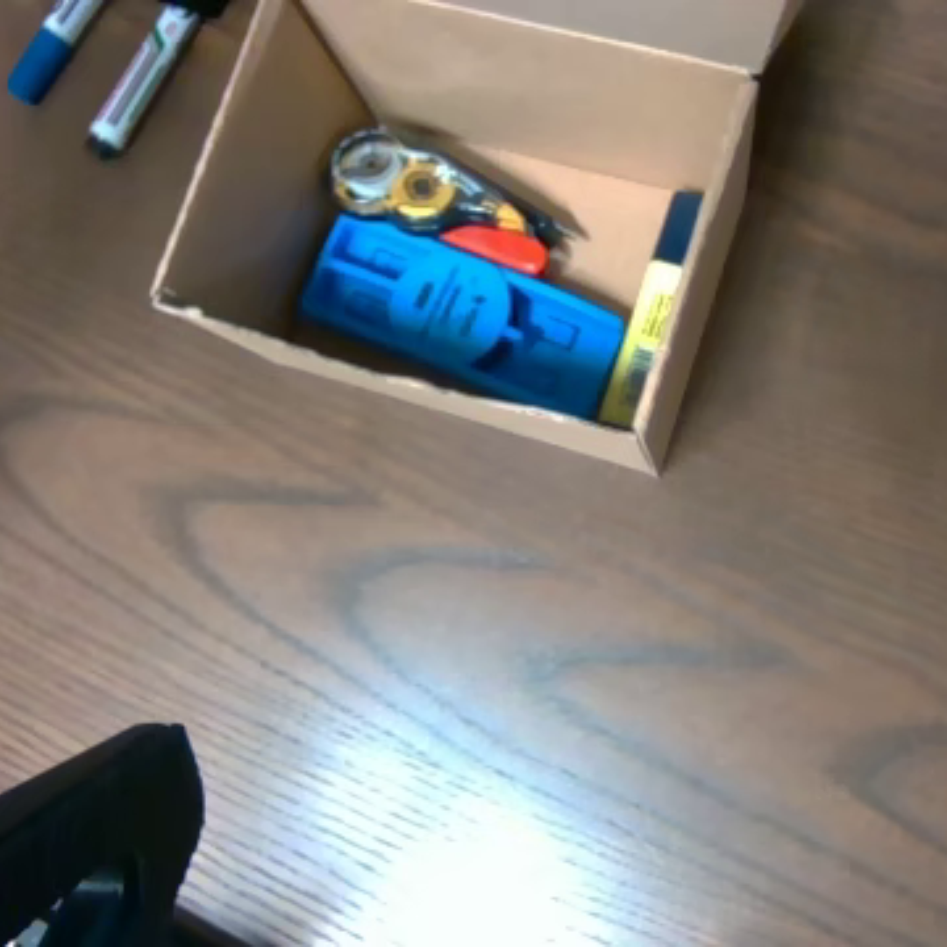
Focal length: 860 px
Counting only the direction the gripper points, the blue whiteboard duster at 401,290 is ahead of the jaw tips by 11.9 inches.
Looking through the wrist camera, the vertical separation between the gripper's forward line and the box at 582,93 is 2.6 inches up.
Compared with the fingertips, the box sits off to the side by 0.2 inches to the left.
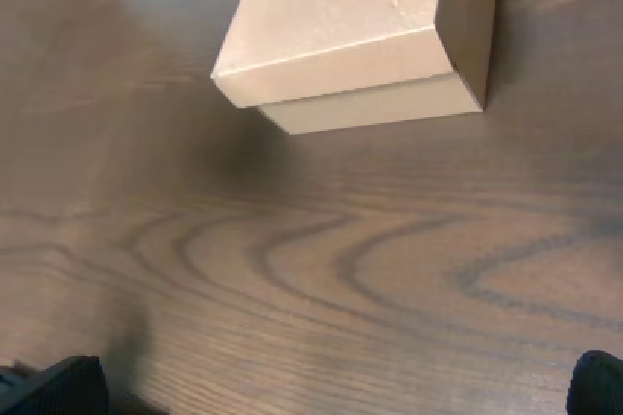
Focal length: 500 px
Counting only the direction the gripper points, the box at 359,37 is ahead of the jaw tips by 10.8 inches.
Looking through the wrist camera, the vertical separation between the gripper's forward line and the box is 1.5 inches up.
Compared with the fingertips, the box sits off to the side by 0.6 inches to the right.
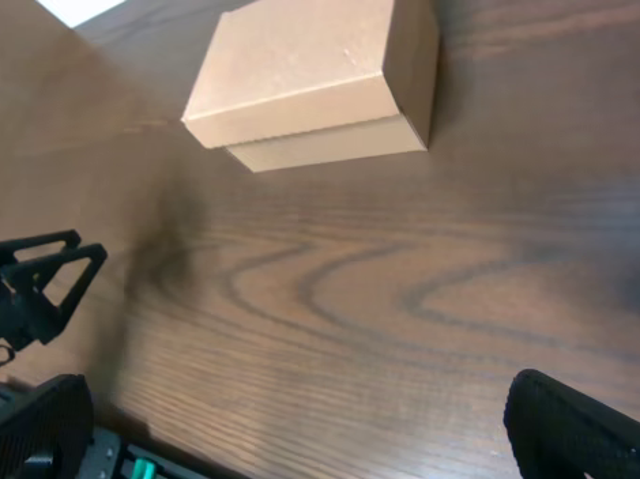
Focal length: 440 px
Counting only the direction the gripper points, the box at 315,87 is ahead of the jaw tips by 10.7 inches.
Looking through the wrist camera, the vertical separation between the gripper's forward line and the box is 1.6 inches up.
Compared with the fingertips, the box sits off to the side by 0.5 inches to the right.
